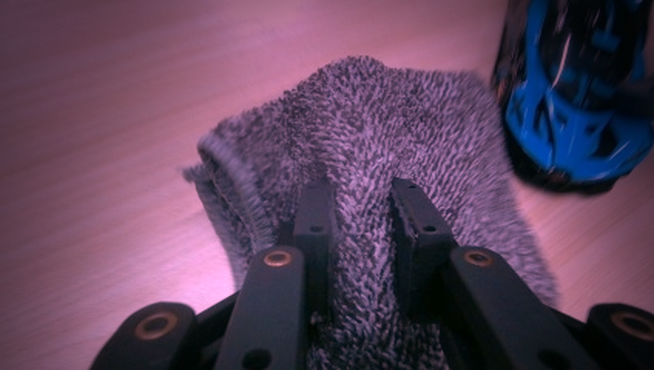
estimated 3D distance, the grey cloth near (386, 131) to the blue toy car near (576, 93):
11.0 cm.
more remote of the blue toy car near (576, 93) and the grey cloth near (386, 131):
The blue toy car.
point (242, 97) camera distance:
15.1 cm.
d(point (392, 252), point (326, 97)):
4.2 cm.
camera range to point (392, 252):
7.8 cm.
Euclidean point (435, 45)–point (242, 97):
10.5 cm.
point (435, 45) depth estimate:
17.7 cm.
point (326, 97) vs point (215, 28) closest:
Point (326, 97).
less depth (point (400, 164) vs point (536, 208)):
Point (400, 164).
